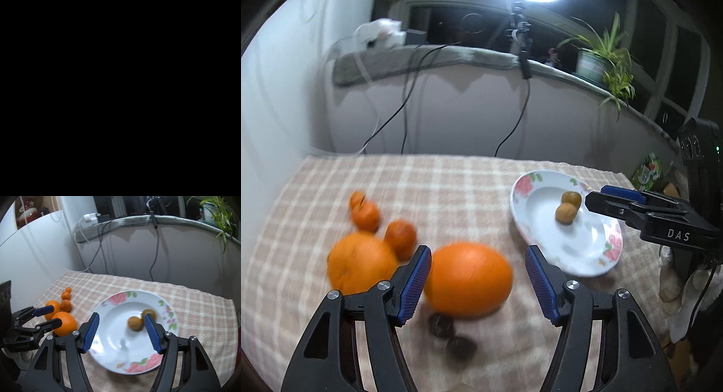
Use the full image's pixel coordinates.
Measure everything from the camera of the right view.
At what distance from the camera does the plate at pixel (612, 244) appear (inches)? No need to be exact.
The depth is 8 in.

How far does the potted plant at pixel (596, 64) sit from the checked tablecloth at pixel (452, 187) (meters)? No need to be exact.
I'd say 0.57 m.

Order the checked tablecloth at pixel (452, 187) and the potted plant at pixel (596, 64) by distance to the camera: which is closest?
I'd say the checked tablecloth.

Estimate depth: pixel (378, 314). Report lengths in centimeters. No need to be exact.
The depth is 5 cm.

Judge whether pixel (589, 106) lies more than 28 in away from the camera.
No.

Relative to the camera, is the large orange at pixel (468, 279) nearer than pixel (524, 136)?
Yes.

